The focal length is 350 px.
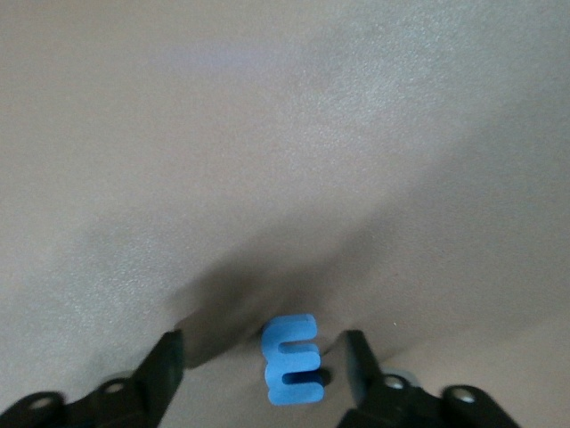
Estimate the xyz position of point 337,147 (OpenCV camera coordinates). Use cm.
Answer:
(2.1, -2.8, 14.3)

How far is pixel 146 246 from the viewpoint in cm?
14.9

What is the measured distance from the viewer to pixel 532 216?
144 mm

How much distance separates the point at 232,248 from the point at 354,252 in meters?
0.05

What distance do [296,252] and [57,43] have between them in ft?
0.43

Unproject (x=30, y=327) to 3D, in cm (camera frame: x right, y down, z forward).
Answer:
(-11.6, 5.1, 15.5)

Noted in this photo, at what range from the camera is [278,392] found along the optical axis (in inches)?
5.73

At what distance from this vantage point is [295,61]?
0.14 metres

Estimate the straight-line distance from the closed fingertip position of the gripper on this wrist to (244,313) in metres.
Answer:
0.02

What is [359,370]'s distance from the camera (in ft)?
0.40

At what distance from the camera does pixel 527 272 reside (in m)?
0.15

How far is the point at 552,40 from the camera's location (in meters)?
0.14

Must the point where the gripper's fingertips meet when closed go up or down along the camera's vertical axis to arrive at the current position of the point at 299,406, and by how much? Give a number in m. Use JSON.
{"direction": "down", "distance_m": 0.026}

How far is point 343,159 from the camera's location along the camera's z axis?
0.14m

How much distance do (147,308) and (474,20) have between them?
7.17 inches

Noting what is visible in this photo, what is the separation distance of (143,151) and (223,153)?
0.112 feet

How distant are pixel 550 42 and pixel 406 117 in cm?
6.3

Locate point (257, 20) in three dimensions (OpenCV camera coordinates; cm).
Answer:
(-1.2, -7.9, 13.9)

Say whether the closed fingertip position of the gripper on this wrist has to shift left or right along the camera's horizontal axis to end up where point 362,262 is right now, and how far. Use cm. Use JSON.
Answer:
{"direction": "right", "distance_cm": 4.3}

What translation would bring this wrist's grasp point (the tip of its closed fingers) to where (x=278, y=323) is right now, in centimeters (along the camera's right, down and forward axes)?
(0.7, -1.5, -2.0)

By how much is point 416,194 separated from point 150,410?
12.9cm

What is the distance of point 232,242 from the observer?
148 millimetres
